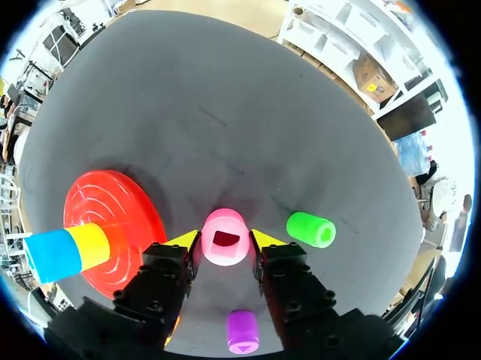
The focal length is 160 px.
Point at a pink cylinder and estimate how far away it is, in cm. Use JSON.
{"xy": [226, 243], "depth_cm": 9.2}
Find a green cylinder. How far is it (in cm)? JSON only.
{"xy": [310, 229], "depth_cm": 11.1}
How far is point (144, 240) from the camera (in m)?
0.125
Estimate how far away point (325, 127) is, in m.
0.168
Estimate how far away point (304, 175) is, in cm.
16.0
